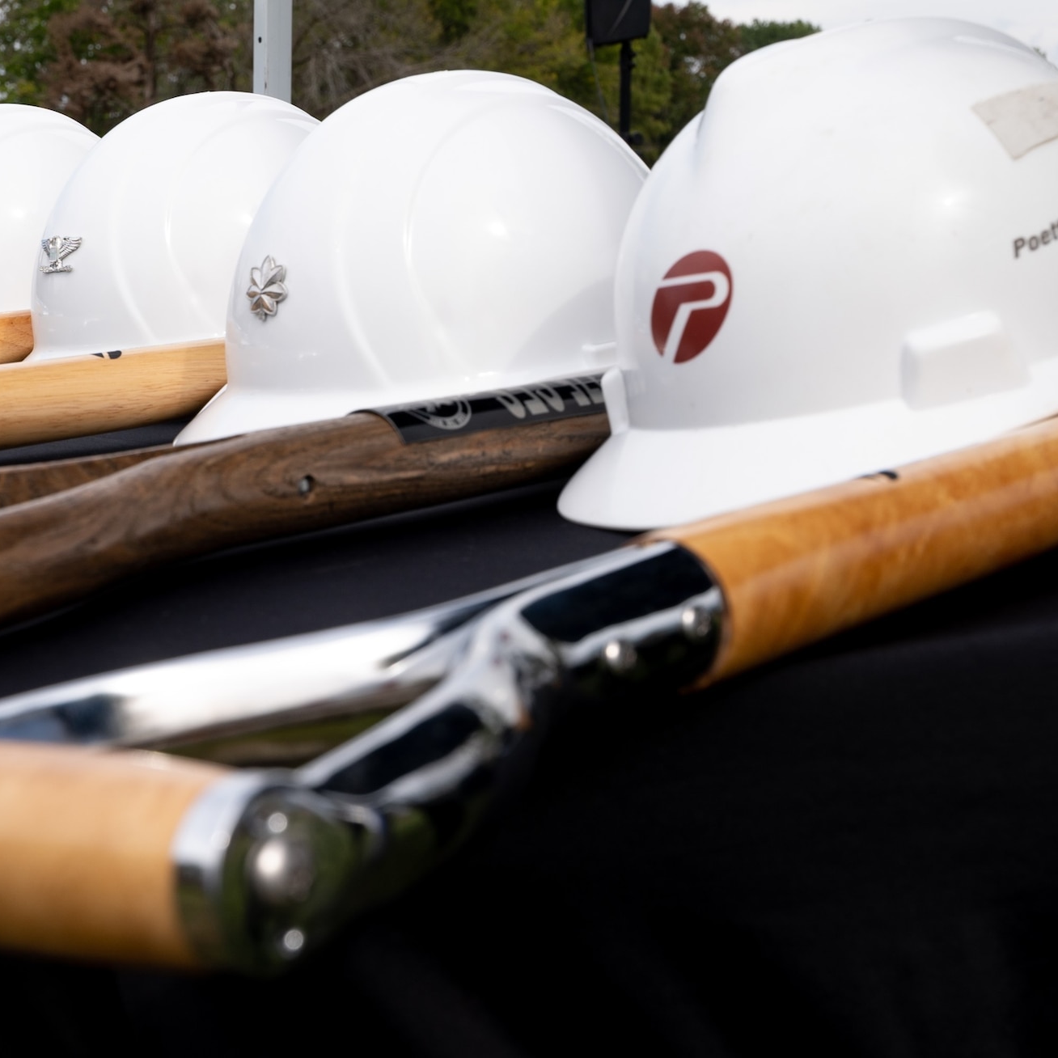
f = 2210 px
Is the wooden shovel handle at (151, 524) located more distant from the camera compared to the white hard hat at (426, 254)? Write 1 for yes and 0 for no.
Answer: 0
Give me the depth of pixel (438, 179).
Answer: Somewhere near 87.3 cm.
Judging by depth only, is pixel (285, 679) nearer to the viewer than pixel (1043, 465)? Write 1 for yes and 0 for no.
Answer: 1
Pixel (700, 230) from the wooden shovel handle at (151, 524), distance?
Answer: Looks like 20.7 cm.
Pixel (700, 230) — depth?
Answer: Pixel (700, 230) sits about 72.3 cm away.
